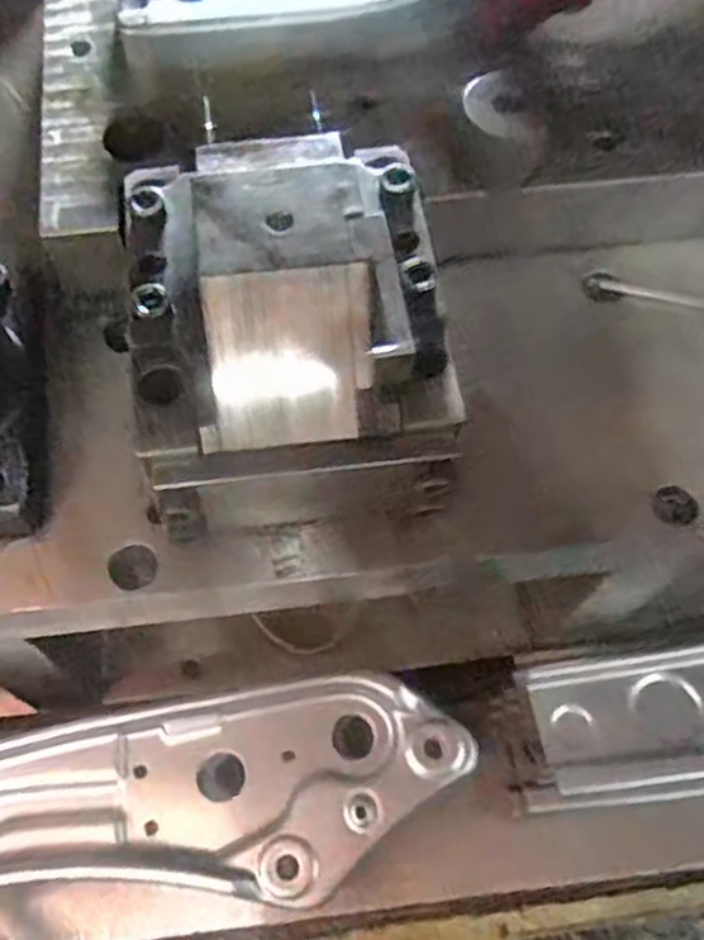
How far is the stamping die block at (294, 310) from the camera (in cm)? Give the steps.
Endpoints: (297, 135), (297, 522)
True size ≈ 16.1 cm
Size in pixels = 522 - 135 = 387 px
Focal length ≈ 870 px
Distance from the camera = focal length * true size / size in pixels = 870 * 16.1 / 387 = 36.2 cm
